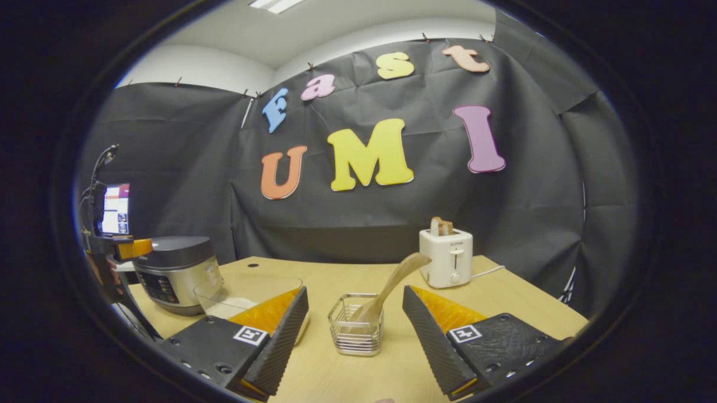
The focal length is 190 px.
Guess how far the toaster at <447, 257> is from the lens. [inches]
17.5 inches.
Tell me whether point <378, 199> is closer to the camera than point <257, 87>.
Yes.
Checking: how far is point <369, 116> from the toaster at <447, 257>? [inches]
28.4 inches.
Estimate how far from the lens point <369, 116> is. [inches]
31.5 inches.
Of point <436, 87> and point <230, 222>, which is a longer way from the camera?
Point <230, 222>.
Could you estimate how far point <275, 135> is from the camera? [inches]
42.4 inches.
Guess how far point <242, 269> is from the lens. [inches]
27.7 inches.
